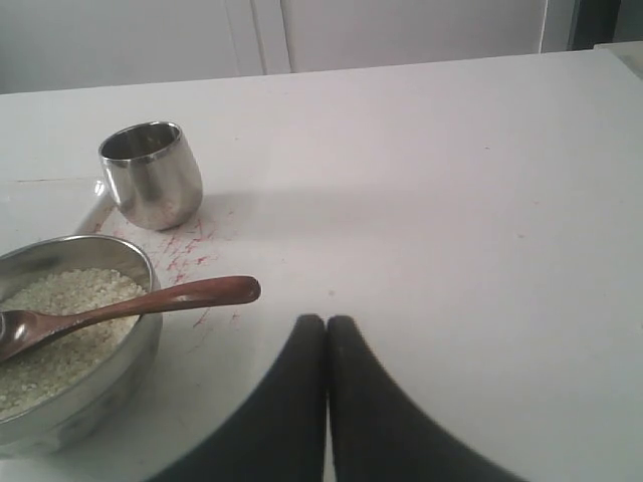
**Question:** When you look at this photo, can you tell me which of the two, the steel cup or the dark wooden spoon, is positioned farther away from the camera that took it?
**Answer:** steel cup

**Question:** I'd like to know the distance between the metal bowl @ (x=121, y=351) and the dark wooden spoon @ (x=151, y=299). Report lengths in millimetres. No need to be exact. Leave out the unit.
**Answer:** 30

**Question:** Measure the width of the steel cup from the image. Report lengths in millimetres. No need to be exact. Leave out the unit.
**Answer:** 75

